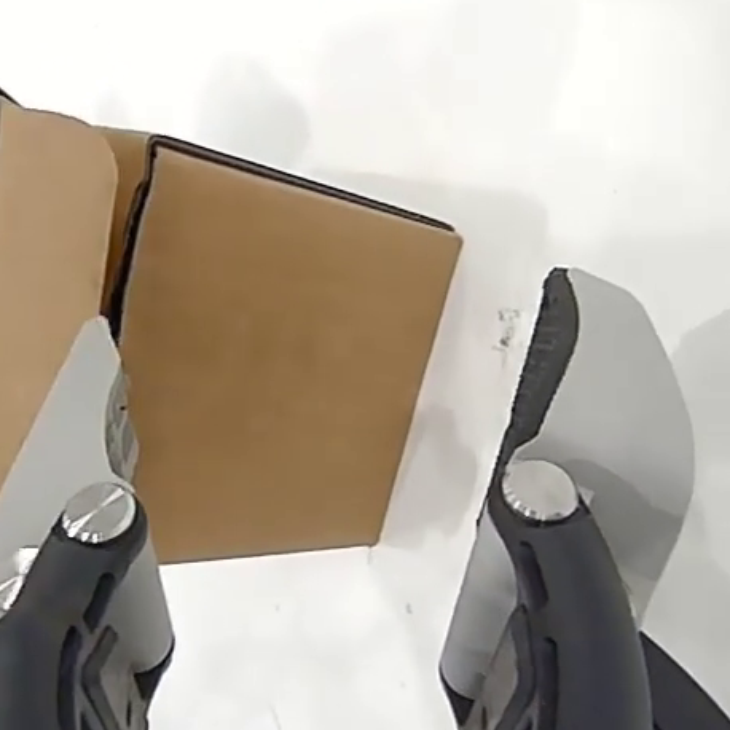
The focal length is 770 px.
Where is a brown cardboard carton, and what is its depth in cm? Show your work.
Position in the image: (273, 314)
Edges: (167, 561), (232, 160)
Apparent size = √((232 − 167)² + (561 − 160)²) = 406 px
Physical size ≈ 8.1 cm
Depth = focal length × physical size / apparent size = 770 × 8.1 / 406 = 15.4 cm
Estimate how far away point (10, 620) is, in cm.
7.4
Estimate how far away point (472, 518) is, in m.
0.169
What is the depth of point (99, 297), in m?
0.124
